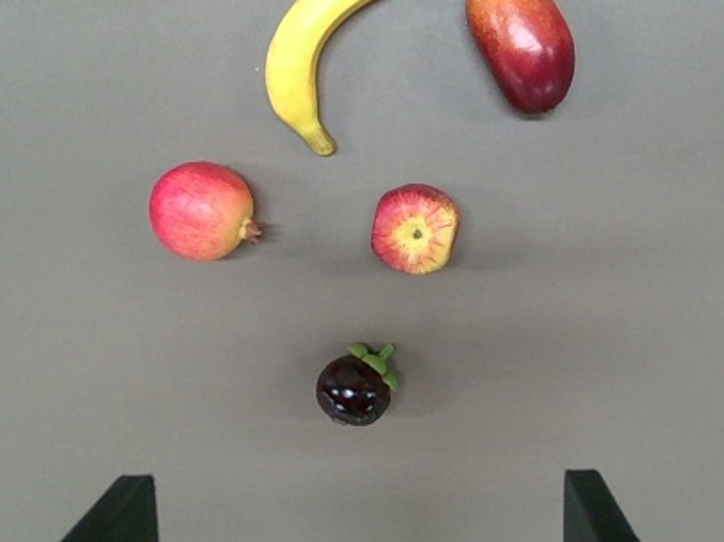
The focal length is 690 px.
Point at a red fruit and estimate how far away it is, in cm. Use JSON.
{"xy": [198, 202], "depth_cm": 50.8}
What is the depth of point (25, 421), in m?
0.627
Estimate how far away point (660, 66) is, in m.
0.535
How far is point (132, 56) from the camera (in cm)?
55.4
